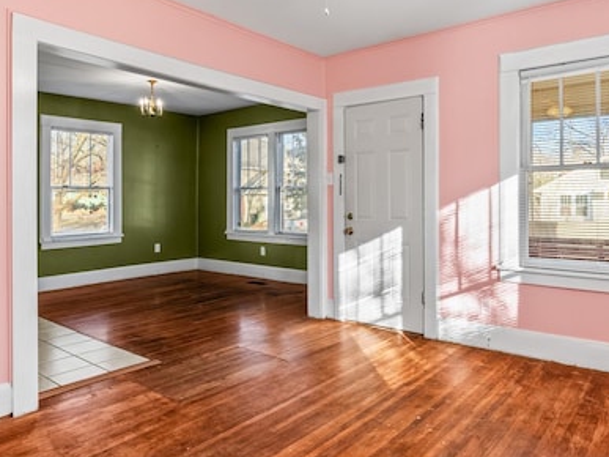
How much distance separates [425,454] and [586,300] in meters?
1.91

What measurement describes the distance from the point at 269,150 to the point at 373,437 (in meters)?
5.08

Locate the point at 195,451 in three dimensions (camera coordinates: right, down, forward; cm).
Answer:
(-52, 107, 235)

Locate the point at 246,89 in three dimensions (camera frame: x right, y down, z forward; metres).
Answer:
(-0.49, -1.20, 3.97)

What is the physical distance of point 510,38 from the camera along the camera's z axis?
357 cm

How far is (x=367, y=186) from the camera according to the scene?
177 inches

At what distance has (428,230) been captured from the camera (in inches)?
161

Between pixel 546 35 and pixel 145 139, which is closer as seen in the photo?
pixel 546 35

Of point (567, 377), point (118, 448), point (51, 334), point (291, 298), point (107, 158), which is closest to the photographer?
point (118, 448)

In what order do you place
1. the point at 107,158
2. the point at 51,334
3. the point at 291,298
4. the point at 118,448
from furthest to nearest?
the point at 107,158
the point at 291,298
the point at 51,334
the point at 118,448

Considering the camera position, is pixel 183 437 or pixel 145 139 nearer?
pixel 183 437

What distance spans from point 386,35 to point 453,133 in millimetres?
1075

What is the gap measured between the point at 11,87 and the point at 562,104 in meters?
3.69

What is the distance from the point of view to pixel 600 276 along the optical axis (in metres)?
3.26

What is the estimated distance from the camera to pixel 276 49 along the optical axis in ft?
14.0

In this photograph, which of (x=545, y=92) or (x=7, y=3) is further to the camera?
(x=545, y=92)

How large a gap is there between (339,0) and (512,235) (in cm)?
224

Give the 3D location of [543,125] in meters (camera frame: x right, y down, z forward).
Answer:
(1.87, -0.81, 3.50)

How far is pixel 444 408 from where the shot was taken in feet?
9.00

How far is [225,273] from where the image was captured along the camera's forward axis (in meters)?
7.59

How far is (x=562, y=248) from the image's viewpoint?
3.47m

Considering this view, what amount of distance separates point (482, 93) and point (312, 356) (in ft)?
8.30

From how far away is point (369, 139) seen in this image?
448cm
